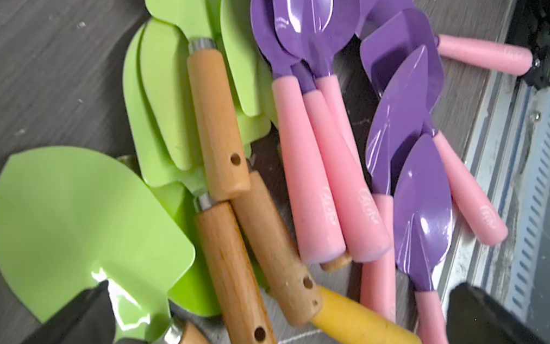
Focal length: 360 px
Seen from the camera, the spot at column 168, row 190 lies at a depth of 20.4 cm.
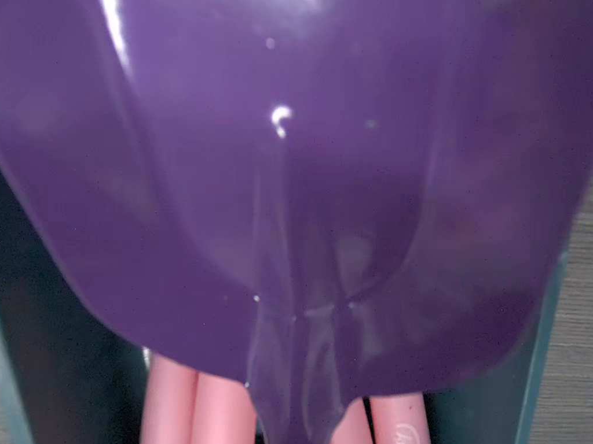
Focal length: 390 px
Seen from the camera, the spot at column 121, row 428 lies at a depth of 16.0 cm.
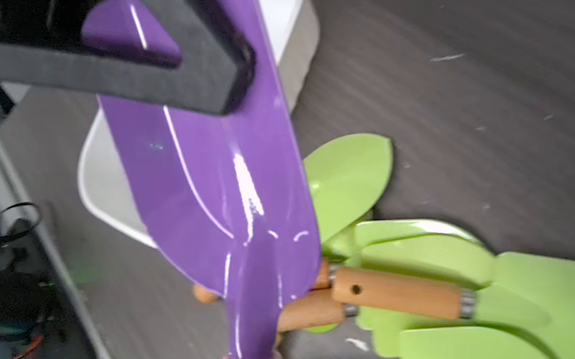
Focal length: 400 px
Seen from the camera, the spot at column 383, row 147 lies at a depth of 30.4 cm.
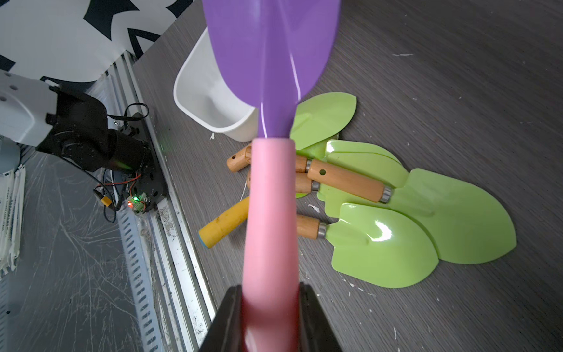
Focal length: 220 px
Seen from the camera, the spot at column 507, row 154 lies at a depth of 21.9 cm.
